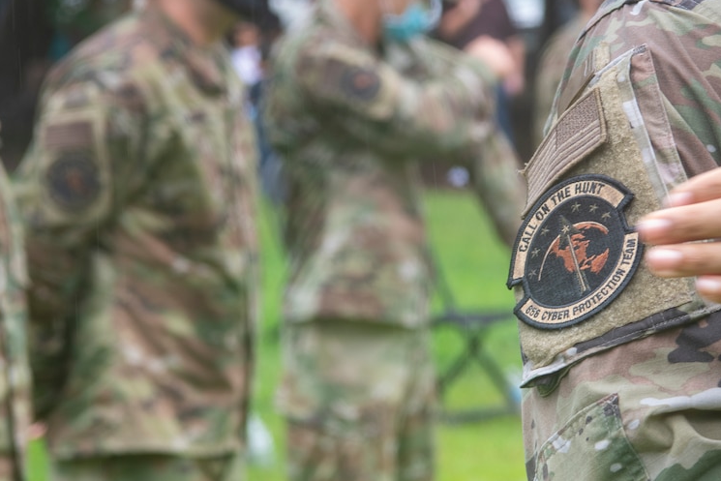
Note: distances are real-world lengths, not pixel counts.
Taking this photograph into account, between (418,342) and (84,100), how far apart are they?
1.70 m

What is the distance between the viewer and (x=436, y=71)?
226 inches

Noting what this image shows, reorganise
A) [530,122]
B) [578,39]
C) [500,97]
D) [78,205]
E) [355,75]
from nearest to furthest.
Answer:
1. [578,39]
2. [78,205]
3. [355,75]
4. [500,97]
5. [530,122]

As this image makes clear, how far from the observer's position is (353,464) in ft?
16.8

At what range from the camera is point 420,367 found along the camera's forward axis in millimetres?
5322

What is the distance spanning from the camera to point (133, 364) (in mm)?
4138

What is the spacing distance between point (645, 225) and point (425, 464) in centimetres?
430

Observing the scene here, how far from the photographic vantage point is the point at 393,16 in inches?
221

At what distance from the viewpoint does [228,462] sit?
430 cm

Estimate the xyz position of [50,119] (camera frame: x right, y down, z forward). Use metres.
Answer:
(-0.87, -0.34, 4.17)

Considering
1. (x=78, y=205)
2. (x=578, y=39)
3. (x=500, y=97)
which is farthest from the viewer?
(x=500, y=97)

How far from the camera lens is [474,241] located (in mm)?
16204

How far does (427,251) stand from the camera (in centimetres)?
548

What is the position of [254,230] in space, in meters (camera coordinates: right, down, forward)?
(-0.33, -0.03, 4.53)

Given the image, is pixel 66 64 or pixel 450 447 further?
pixel 450 447

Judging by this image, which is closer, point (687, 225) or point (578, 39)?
point (687, 225)

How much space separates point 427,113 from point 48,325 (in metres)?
1.68

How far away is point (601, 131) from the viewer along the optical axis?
1466 mm

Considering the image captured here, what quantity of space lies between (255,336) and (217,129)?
64 cm

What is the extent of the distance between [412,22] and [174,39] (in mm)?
1632

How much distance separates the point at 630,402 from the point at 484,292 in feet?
37.2

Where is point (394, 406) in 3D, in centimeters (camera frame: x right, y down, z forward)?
(12, 59, 518)

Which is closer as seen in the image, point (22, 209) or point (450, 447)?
point (22, 209)
